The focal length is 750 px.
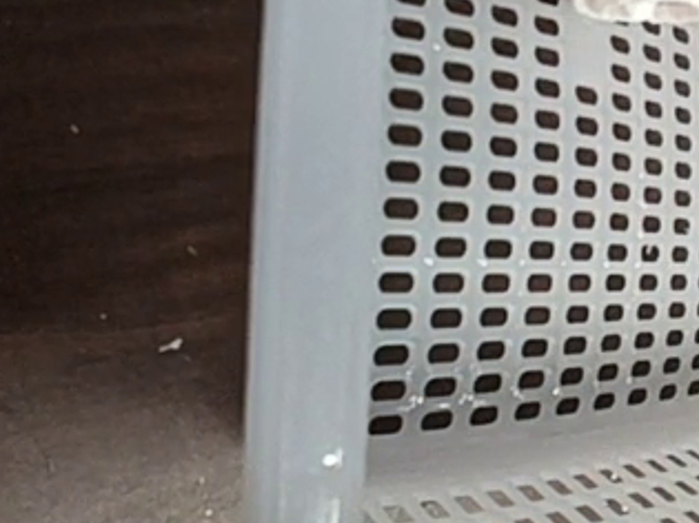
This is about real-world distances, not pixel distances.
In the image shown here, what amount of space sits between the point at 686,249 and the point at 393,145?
121 millimetres

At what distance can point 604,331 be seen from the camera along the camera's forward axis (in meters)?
0.228

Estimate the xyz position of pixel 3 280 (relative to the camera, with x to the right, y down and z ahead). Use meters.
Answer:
(-0.078, 0.005, 0.156)

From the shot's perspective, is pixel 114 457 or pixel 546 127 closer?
pixel 114 457

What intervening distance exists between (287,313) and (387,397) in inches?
5.03

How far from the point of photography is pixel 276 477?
77mm

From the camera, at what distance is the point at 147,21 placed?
0.166 meters

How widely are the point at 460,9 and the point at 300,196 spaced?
5.78 inches

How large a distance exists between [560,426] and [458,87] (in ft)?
0.355

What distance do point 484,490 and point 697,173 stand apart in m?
0.136

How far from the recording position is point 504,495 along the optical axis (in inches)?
7.60

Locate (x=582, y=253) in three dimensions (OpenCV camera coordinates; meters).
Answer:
(0.073, -0.002, 0.225)

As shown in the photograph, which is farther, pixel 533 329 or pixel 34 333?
pixel 533 329

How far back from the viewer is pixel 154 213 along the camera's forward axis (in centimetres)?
17.0

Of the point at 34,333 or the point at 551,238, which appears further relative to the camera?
the point at 551,238

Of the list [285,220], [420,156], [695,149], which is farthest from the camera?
[695,149]

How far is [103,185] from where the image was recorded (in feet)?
0.540

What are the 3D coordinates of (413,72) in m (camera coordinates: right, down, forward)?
(0.018, -0.051, 0.196)

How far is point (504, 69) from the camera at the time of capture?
207 millimetres

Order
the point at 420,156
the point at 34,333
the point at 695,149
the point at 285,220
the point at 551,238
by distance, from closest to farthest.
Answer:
the point at 285,220, the point at 34,333, the point at 420,156, the point at 551,238, the point at 695,149

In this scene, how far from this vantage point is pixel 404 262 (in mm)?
196

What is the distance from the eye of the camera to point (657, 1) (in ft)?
0.603

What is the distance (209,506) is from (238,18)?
12.2 centimetres
